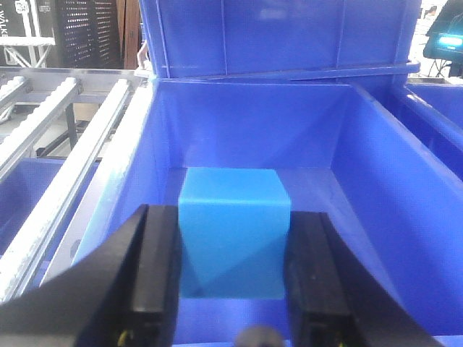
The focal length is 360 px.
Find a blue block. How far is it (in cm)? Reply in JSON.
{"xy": [235, 210], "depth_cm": 10.9}
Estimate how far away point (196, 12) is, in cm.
55.9
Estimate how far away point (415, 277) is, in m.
0.415
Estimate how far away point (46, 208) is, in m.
0.573
